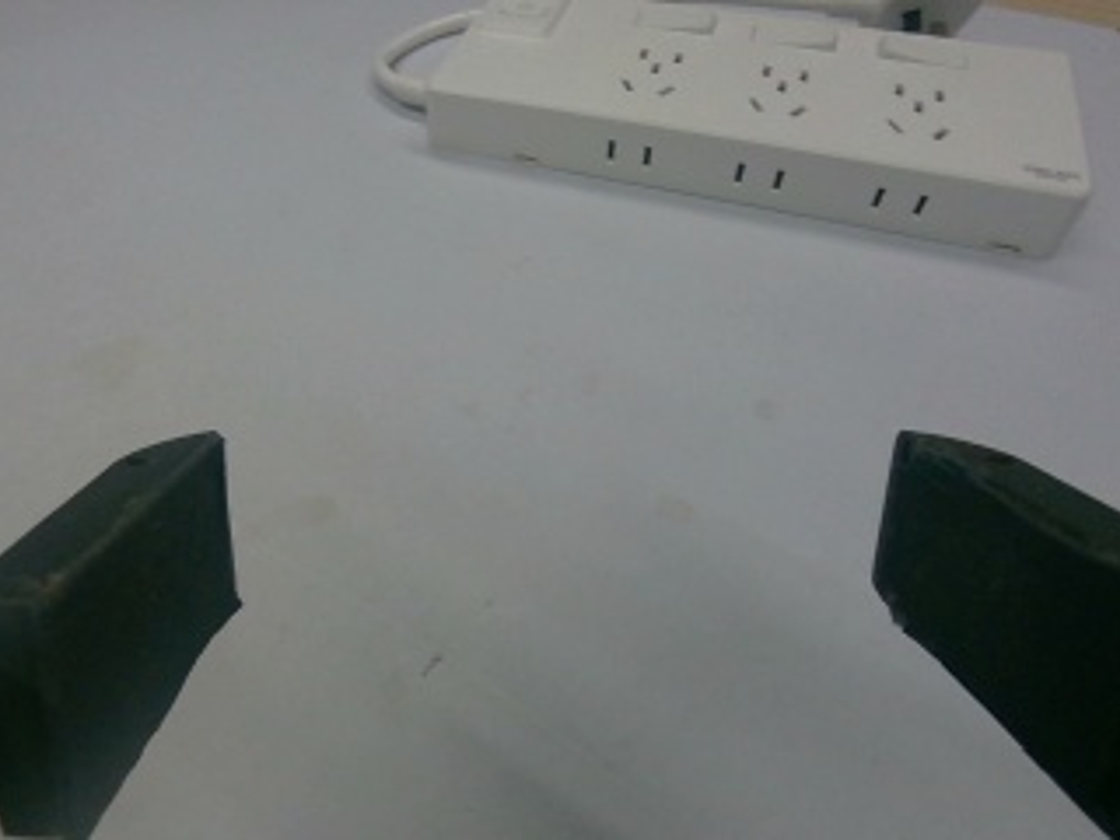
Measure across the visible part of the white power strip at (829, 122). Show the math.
True size ≈ 21.0 cm
Endpoints: (441, 64), (1082, 160)
Size in pixels = √((1082 - 441)² + (160 - 64)²) = 648 px
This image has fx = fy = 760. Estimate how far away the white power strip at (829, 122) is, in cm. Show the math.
Distance = focal length · true size / size in pixels = 760 · 21.0 / 648 = 24.6 cm
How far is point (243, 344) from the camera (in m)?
0.229
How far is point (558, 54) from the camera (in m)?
0.280
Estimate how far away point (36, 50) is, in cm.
35.3
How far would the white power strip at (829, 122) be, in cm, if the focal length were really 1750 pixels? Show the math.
Distance = focal length · true size / size in pixels = 1750 · 21.0 / 648 = 56.7 cm
